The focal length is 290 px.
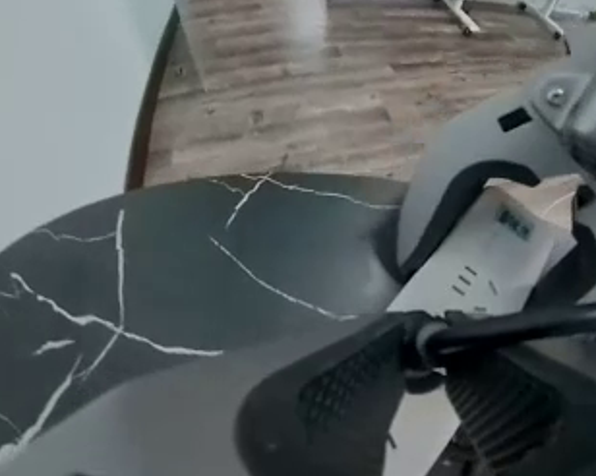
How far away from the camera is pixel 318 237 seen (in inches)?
6.72

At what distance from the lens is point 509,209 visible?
13.0cm

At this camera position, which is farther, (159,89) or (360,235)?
(159,89)

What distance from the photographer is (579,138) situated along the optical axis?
4.0 centimetres

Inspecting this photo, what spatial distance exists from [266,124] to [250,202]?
3.490 feet

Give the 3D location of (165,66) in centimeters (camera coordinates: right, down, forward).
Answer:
(-71.3, -78.9, 134.9)

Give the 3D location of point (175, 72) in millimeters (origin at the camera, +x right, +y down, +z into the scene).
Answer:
(-640, -743, 1321)

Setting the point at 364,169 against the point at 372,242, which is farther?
the point at 364,169

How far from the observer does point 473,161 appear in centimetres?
9.0

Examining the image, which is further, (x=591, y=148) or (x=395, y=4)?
(x=395, y=4)

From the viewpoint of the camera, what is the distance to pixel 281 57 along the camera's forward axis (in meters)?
1.297

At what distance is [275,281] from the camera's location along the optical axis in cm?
16.4

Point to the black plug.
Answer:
(424, 343)

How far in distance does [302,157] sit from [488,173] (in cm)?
102.8

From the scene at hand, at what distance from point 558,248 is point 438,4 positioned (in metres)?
2.224

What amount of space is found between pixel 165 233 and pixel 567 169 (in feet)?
0.658

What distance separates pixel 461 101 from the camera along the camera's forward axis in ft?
3.667

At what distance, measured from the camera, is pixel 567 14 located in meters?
1.365
